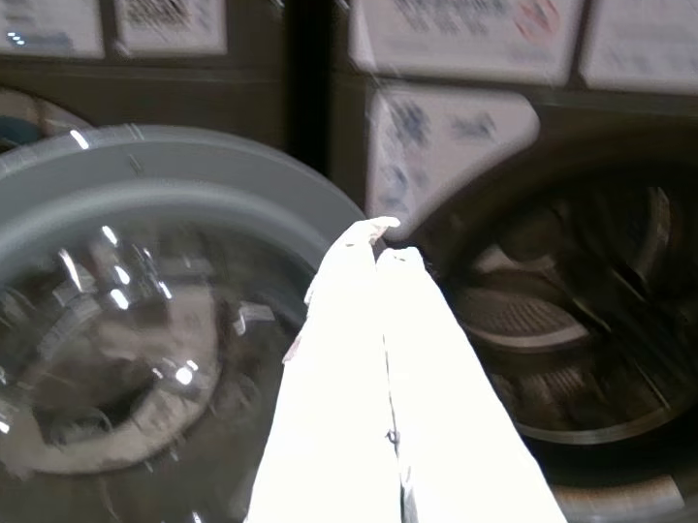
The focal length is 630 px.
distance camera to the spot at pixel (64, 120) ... 59.5 cm
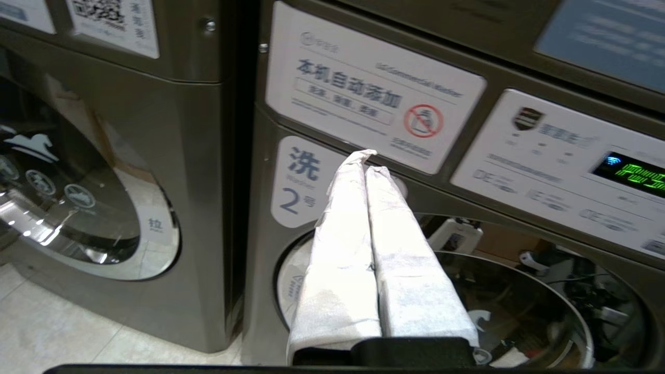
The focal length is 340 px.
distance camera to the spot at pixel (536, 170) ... 32.3 cm
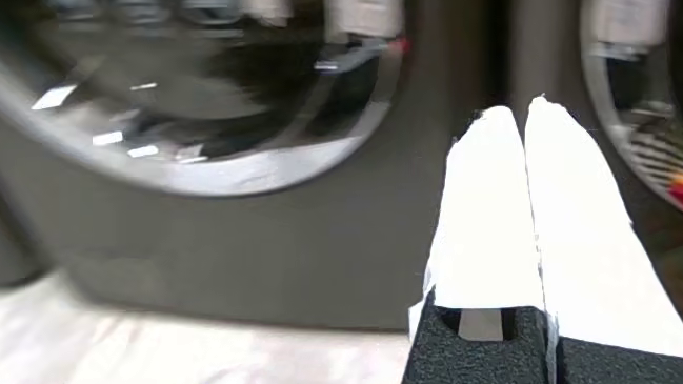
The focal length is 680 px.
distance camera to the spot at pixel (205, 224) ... 91.2 cm
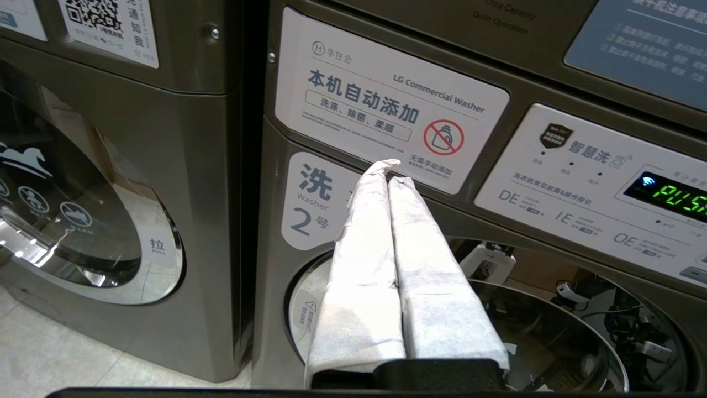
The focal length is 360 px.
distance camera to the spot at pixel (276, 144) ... 42.0 cm
